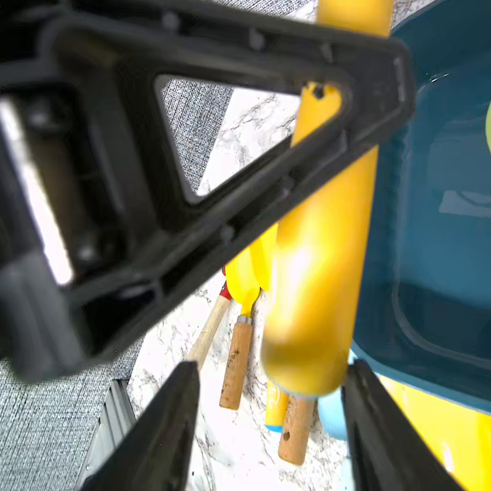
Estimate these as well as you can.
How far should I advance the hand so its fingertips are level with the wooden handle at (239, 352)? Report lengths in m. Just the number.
0.180
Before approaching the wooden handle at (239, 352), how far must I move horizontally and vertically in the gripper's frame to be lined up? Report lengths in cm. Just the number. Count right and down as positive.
-3.5, 20.7
